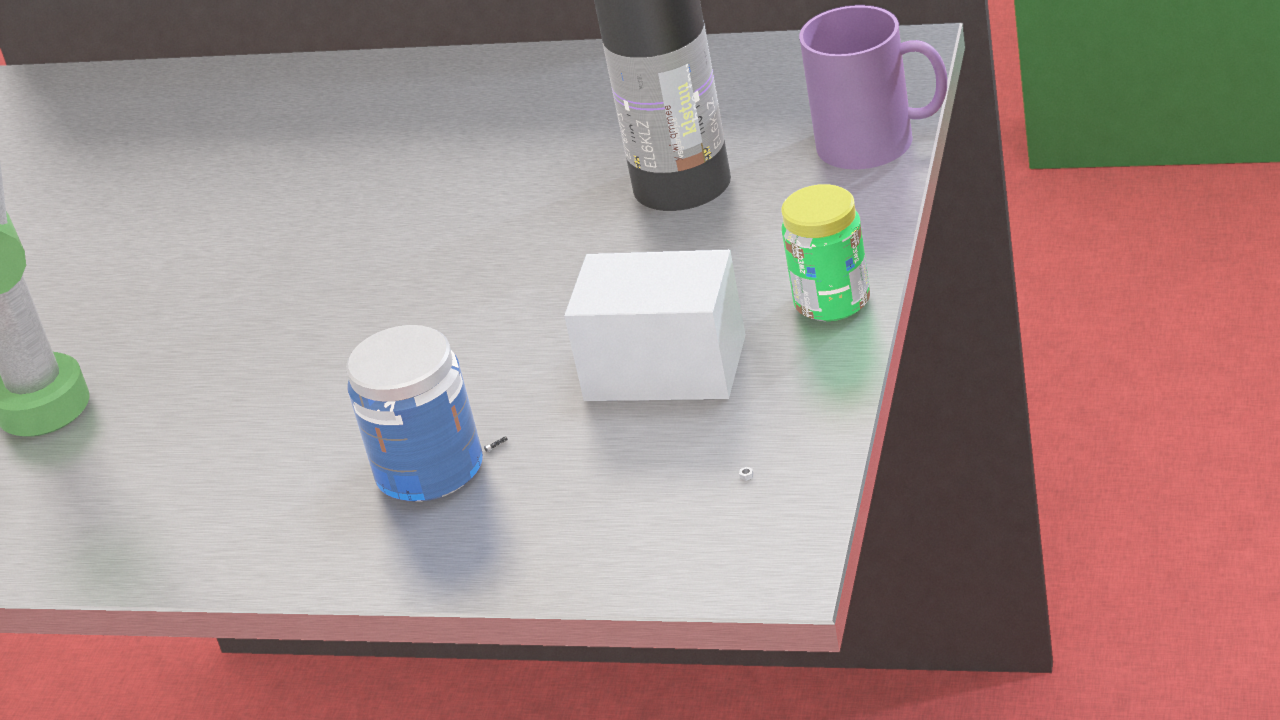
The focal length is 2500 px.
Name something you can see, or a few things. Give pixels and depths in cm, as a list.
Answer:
- jar (413, 413): 186.2 cm

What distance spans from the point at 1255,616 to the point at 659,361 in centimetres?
131.1

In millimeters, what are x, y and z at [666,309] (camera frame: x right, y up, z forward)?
(20, 39, 1918)

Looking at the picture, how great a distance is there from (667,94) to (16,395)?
59.7 centimetres

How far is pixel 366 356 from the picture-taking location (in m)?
1.887

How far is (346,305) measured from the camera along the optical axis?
2154 millimetres

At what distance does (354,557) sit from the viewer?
187.8 centimetres

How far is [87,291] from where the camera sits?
2.243 m

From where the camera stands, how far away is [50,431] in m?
2.071

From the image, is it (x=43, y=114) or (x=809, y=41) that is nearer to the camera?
(x=809, y=41)

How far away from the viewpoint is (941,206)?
102.49 inches

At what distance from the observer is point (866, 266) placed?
2.013 meters

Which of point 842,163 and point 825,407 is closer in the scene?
point 825,407

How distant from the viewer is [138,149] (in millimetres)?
2436

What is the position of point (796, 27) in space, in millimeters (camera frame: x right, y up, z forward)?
(157, 333, 2508)

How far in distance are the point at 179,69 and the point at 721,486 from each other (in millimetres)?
950

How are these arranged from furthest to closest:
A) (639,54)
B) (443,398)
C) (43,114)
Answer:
(43,114) → (639,54) → (443,398)

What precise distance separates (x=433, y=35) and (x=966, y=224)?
58.9 cm
